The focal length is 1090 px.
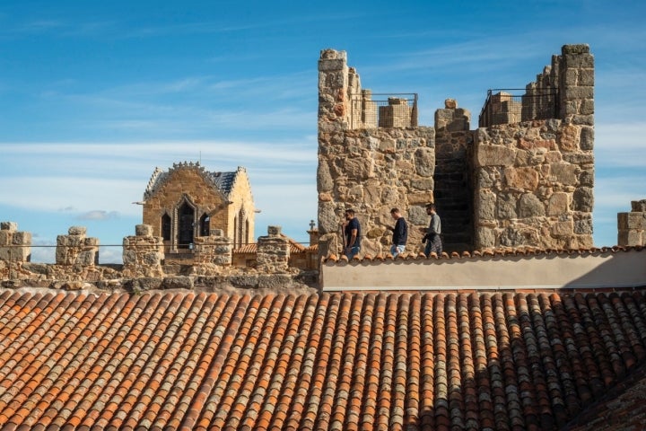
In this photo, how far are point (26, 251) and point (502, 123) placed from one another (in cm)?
827

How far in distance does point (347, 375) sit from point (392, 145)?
5160 mm

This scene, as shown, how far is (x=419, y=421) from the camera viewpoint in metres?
10.9

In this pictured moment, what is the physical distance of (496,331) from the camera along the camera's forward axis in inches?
500

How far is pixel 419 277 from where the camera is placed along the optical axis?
46.2 ft

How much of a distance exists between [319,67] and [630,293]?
5.63m

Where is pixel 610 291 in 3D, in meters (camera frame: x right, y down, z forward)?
(3.64, 0.96, 13.77)

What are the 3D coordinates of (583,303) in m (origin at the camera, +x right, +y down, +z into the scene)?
(3.19, 1.07, 13.32)

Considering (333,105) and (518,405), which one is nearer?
(518,405)

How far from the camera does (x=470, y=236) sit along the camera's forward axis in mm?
16734

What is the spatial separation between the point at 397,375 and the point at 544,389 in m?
1.57

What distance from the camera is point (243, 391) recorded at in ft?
38.3

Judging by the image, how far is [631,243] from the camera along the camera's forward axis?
16.4m

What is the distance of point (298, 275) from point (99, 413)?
14.5ft

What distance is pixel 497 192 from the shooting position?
51.8 feet

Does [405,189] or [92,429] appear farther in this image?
[405,189]

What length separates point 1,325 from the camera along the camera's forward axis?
44.9ft

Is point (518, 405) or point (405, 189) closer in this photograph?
point (518, 405)

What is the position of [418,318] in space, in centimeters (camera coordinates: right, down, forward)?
(116, 124, 1315)

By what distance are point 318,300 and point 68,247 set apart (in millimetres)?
6140

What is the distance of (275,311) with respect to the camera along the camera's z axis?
533 inches
